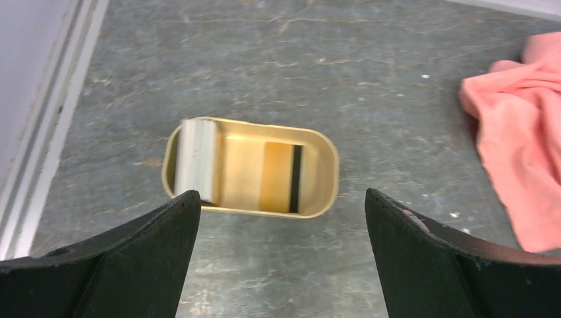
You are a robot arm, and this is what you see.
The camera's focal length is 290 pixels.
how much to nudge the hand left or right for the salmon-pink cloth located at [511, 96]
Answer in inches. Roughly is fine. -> Right 12 in
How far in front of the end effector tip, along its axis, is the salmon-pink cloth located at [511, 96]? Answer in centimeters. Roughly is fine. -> 21 cm
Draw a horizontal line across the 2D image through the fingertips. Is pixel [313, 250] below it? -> Yes
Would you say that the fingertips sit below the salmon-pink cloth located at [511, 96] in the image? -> Yes
